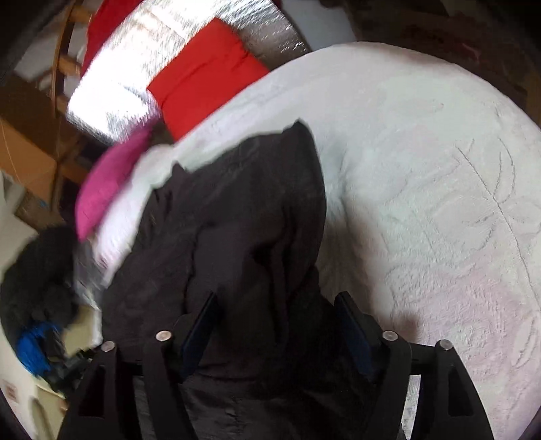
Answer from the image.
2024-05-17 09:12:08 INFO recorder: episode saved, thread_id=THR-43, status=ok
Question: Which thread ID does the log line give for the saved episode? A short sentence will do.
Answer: The thread ID is THR-43.

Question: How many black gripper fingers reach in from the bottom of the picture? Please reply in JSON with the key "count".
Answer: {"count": 2}

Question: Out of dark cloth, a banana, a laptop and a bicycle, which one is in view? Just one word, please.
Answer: Cloth

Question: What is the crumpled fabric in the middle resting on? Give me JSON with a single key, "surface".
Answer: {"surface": "white bedding"}

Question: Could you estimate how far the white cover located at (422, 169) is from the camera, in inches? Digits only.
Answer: 4.7

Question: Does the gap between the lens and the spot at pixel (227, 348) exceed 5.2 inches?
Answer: no

